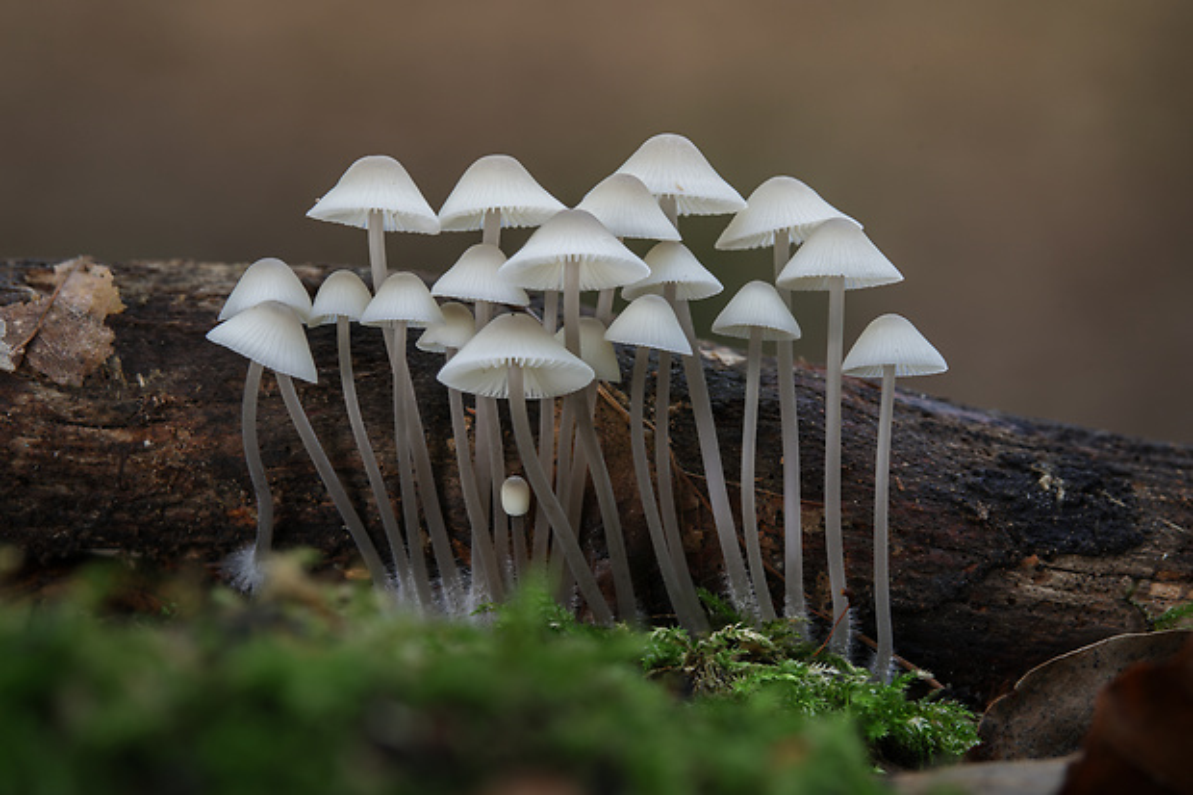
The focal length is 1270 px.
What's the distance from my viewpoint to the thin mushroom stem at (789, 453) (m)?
Around 0.16 m.
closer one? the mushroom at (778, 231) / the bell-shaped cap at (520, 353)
The bell-shaped cap.
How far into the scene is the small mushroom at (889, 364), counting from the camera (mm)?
Around 152 mm.
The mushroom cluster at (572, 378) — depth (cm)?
Around 15 cm.
